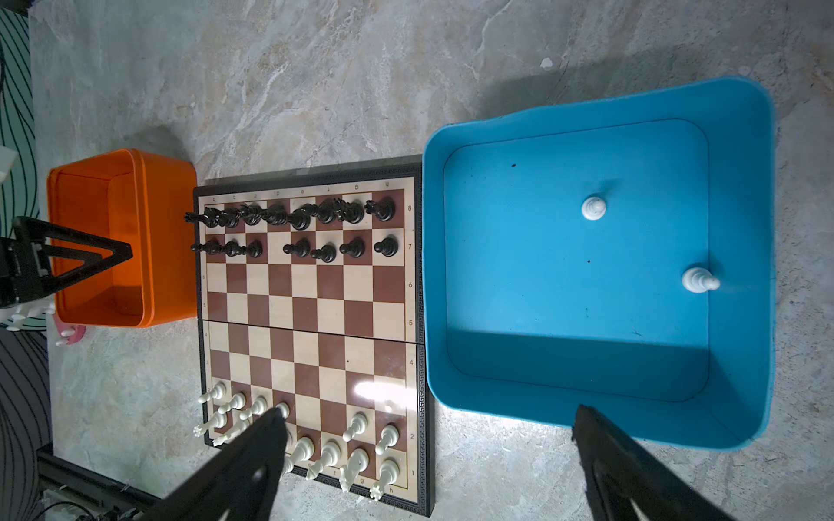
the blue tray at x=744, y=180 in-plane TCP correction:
18 centimeters right; 5 centimeters up
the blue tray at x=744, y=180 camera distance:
16 centimeters
